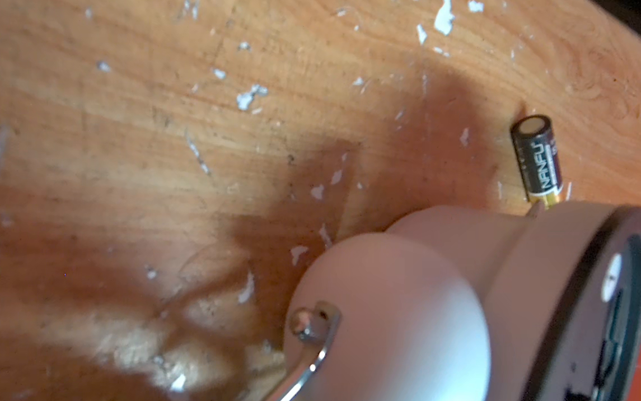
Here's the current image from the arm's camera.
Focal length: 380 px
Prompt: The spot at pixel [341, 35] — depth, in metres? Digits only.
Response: 0.106

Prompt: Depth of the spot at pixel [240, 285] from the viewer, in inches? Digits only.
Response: 3.6

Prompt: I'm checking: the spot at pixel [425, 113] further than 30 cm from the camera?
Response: No.

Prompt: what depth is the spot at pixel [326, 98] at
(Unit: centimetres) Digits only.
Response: 10.5

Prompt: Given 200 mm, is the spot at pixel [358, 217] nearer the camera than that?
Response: Yes.

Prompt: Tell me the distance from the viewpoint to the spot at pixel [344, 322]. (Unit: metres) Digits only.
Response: 0.082

